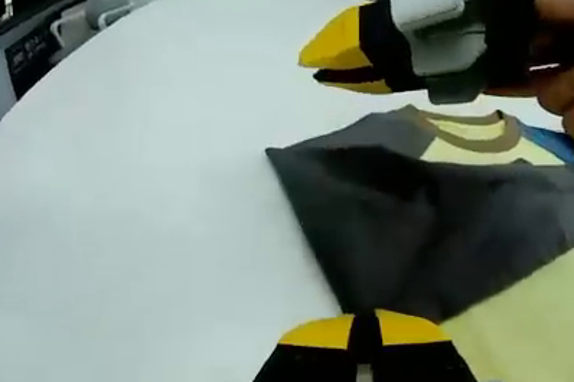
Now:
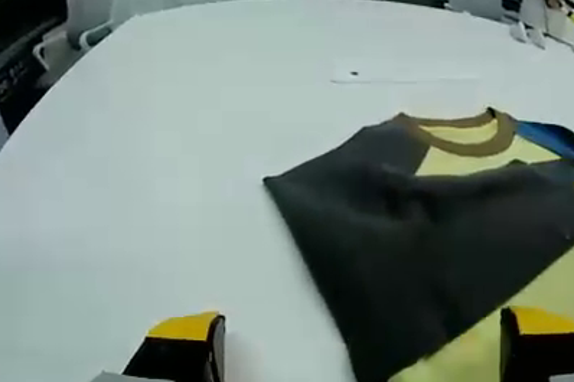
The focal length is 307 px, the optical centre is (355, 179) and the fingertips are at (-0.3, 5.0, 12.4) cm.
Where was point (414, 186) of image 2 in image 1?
[417, 171]
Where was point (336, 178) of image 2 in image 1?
[339, 155]
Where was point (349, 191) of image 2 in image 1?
[351, 168]
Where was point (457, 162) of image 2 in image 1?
[462, 154]
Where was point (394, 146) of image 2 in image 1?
[400, 133]
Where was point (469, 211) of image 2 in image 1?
[471, 200]
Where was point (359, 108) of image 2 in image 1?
[368, 98]
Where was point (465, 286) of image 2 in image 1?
[459, 270]
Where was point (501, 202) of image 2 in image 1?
[503, 196]
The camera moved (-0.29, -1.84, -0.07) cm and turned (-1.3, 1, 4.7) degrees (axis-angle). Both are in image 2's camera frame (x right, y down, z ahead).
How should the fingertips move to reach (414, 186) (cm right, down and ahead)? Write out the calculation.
Same point in image 1: (417, 171)
Lens distortion: small
With the camera's turn undone = (417, 171) rotated by (1.3, -1, -4.7) degrees = (410, 159)
Parallax in y = 159 − 186 = -27 px
Pixels from centre = 159 − 179 = -20 px
Depth = (focal length × move down − pixels from centre × move ahead) / parallax = (307 × (-1.84) − (-20) × (-0.07)) / (-27) = (-564.88 − 1.4) / (-27) = -566.28 / (-27) = 21.0 cm
Right of the camera = (x − centre x) × depth / focal length = (414 − 355) × 21.0 / 307 = 4.0 cm
Down from the camera = (y − centre y) × depth / focal length = (186 − 179) × 21.0 / 307 = 0.5 cm
From the fingertips = (right, down, depth) − fingertips = (4.0, 0.5, 21.0) − (-0.3, 5.0, 12.4) = (4.3, -4.5, 8.6) cm
Is that point where the fingertips would close? no
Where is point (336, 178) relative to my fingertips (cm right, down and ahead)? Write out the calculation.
Same point in image 1: (339, 155)
Lens distortion: small
With the camera's turn undone = (339, 155) rotated by (1.3, -1, -4.7) degrees = (331, 150)
Parallax in y = 150 − 178 = -28 px
Pixels from centre = 150 − 179 = -29 px
Depth = (focal length × move down − pixels from centre × move ahead) / parallax = (307 × (-1.84) − (-29) × (-0.07)) / (-28) = (-564.88 − 2.03) / (-28) = -566.91 / (-28) = 20.2 cm
Right of the camera = (x − centre x) × depth / focal length = (336 − 355) × 20.2 / 307 = -1.3 cm
Down from the camera = (y − centre y) × depth / focal length = (178 − 179) × 20.2 / 307 = -0.1 cm
From the fingertips = (right, down, depth) − fingertips = (-1.3, -0.1, 20.2) − (-0.3, 5.0, 12.4) = (-1.0, -5.1, 7.8) cm
Is that point where the fingertips would close? no
